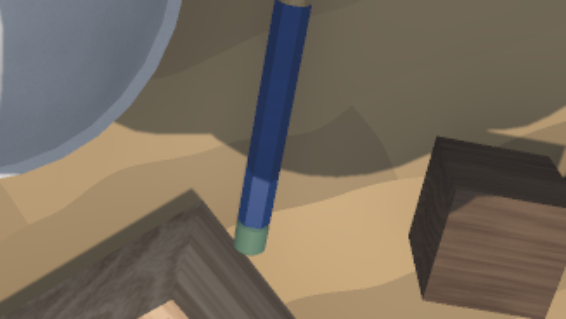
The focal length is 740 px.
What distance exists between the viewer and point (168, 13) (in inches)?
6.61

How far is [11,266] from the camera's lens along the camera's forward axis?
253mm

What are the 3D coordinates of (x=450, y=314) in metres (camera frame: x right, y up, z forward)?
(0.059, -0.054, 0.254)

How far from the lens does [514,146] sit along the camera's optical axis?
0.744ft

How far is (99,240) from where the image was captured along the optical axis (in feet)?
0.81

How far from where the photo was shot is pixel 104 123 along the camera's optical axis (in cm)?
18.0

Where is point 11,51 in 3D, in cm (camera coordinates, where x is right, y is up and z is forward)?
(-7.7, 3.1, 21.1)

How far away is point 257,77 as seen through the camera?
221mm

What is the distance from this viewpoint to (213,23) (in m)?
0.21

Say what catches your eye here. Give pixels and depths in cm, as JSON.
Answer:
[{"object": "pencil", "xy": [276, 101], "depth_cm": 21.4}, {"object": "block", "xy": [492, 229], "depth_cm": 19.8}]

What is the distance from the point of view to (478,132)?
0.740 feet
